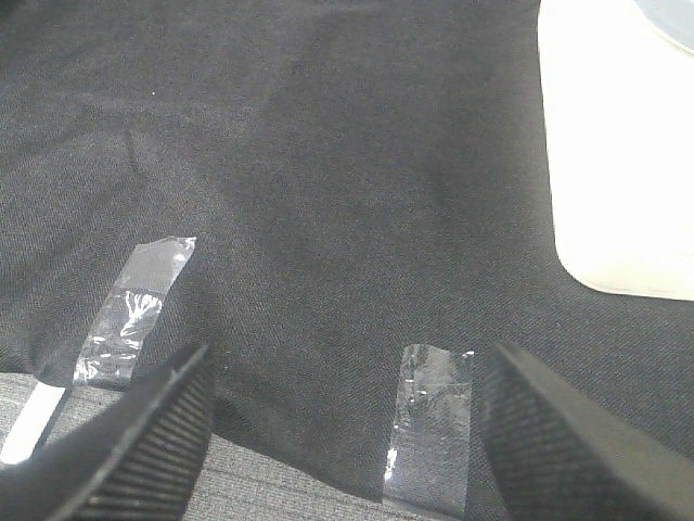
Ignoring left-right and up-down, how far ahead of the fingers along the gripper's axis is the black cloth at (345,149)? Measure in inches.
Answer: 13.3 in
